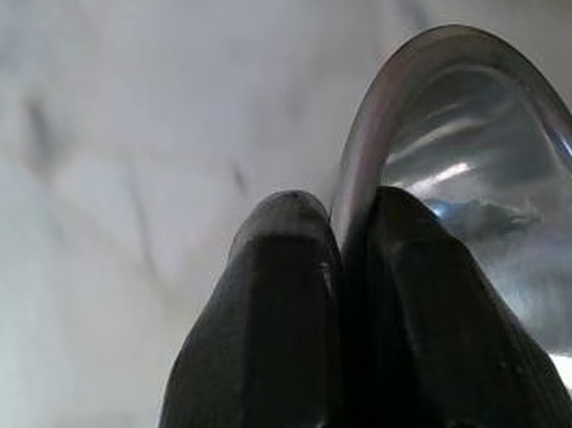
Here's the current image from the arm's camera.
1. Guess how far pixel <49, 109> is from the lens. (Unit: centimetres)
The camera is 81.8 cm from pixel <49, 109>.
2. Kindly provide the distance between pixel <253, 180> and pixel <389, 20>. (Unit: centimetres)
Around 32.1 cm, point to point.
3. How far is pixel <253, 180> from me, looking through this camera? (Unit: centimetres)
I'd estimate 82.6 cm.
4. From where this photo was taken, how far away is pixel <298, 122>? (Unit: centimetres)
It's about 85.7 cm away.
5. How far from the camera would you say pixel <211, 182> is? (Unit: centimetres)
Around 81.9 cm.
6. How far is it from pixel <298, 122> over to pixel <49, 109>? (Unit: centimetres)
Around 31.8 cm, point to point.
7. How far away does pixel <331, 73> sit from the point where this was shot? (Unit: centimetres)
88.5 cm from the camera.
